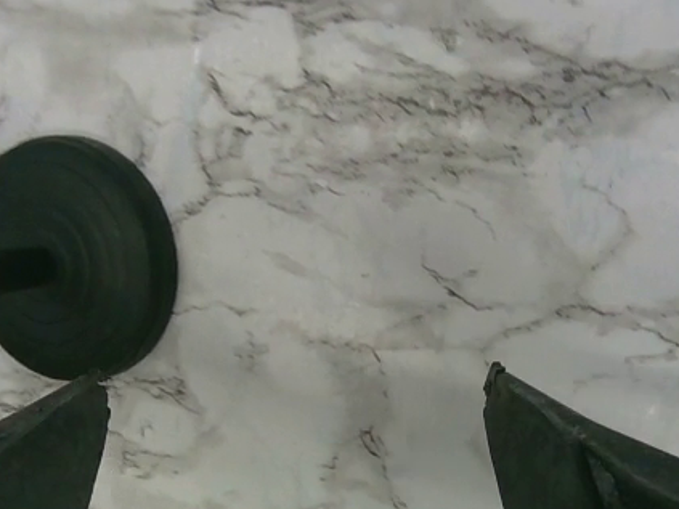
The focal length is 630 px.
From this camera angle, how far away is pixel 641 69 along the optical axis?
20.5 centimetres

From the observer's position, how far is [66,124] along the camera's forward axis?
0.911 feet

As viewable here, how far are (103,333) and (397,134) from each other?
0.487 ft

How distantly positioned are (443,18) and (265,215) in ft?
0.32

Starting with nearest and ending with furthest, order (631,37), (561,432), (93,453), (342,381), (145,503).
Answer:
(561,432) → (93,453) → (631,37) → (342,381) → (145,503)

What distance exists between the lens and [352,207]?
240 mm

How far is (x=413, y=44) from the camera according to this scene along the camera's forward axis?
227mm

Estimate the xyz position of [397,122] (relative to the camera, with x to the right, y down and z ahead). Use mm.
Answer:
(21, -47, 231)

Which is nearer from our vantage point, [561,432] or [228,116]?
[561,432]

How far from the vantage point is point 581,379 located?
0.718ft

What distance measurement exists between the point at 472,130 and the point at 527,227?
38 mm

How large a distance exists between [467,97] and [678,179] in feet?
0.24

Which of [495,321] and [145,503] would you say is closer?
[495,321]

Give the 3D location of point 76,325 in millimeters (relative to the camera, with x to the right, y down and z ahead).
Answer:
(-114, 31, 268)

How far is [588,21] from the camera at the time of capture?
0.21 m

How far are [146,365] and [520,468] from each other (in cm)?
19.9

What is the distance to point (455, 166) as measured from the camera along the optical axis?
8.91 inches

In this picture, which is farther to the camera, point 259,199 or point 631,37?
point 259,199

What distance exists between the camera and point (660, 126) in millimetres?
205

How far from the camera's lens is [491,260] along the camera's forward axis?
0.23 meters

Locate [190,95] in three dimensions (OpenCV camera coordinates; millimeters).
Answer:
(-60, -63, 257)

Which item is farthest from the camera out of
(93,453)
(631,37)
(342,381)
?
(342,381)

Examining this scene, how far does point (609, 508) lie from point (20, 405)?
0.30 metres
